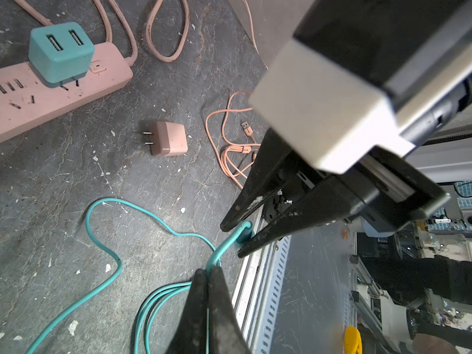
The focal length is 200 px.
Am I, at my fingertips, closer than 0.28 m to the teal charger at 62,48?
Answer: Yep.
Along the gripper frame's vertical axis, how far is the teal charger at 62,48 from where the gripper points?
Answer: Up by 0.097 m.
